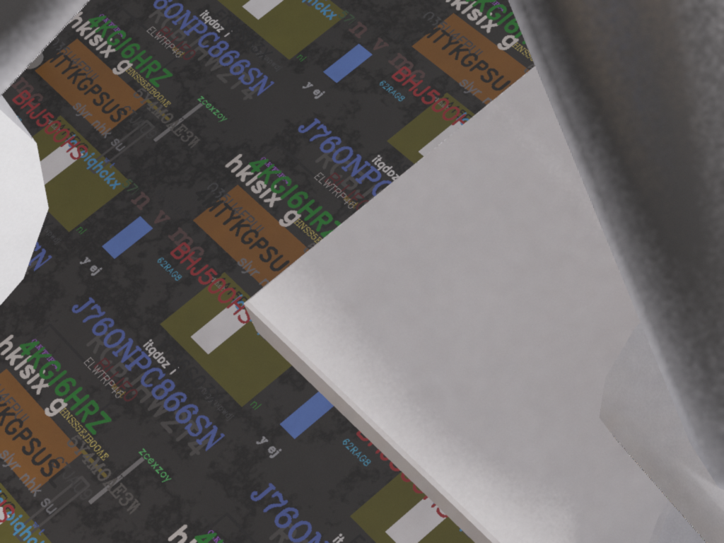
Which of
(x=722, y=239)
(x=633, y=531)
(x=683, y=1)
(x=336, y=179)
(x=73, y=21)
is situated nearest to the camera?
(x=683, y=1)

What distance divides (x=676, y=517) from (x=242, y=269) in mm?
1284

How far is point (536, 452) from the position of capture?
0.837 metres

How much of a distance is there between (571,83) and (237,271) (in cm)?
160.7

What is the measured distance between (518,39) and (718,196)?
1.694 meters

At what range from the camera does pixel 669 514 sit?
0.770 meters

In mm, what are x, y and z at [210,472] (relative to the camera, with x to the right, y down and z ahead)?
(-149, 198, 1895)

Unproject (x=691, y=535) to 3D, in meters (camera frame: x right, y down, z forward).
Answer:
(0.130, 0.105, 0.763)

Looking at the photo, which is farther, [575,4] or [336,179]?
[336,179]

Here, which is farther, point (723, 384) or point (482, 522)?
point (482, 522)

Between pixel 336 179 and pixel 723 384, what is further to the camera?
pixel 336 179

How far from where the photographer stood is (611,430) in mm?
677

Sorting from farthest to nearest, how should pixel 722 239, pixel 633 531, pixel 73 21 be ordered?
pixel 73 21 > pixel 633 531 > pixel 722 239

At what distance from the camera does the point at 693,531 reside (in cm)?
76.4

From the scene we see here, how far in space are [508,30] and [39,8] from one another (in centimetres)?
176.7

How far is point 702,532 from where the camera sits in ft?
2.126

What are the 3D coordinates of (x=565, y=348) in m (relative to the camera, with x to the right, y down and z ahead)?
(0.091, 0.035, 0.862)

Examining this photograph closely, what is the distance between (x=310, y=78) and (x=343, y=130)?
8.8 centimetres

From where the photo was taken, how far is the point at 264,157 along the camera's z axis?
6.892 feet

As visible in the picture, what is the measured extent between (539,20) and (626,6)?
1.08 inches

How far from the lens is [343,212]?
2.037m

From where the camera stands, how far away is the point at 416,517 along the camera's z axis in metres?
1.822

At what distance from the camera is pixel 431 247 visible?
907 mm
